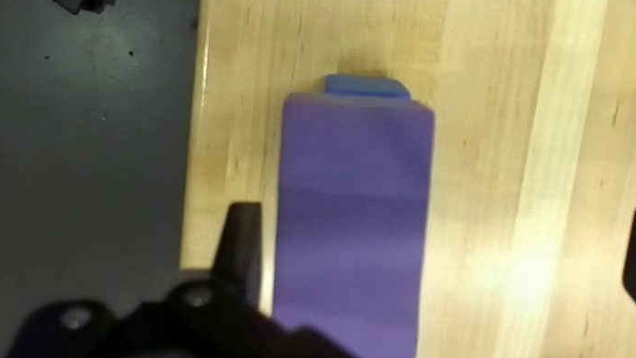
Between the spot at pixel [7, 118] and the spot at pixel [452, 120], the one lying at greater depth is the spot at pixel [7, 118].
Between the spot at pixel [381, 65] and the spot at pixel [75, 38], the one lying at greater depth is the spot at pixel [75, 38].
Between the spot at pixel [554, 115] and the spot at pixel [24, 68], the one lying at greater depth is the spot at pixel [24, 68].
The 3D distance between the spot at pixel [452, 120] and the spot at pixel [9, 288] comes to 1.3 m.
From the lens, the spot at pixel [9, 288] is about 1.4 m away.
